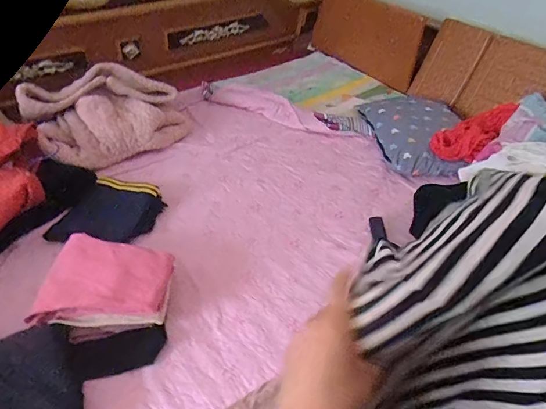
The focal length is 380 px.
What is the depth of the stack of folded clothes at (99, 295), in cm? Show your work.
Endpoints: (38, 290), (170, 290)
Physical size ~ 31.7 cm
Size in pixels = 170 - 38 = 132 px
Distance = focal length * physical size / size in pixels = 380 * 31.7 / 132 = 91.3 cm
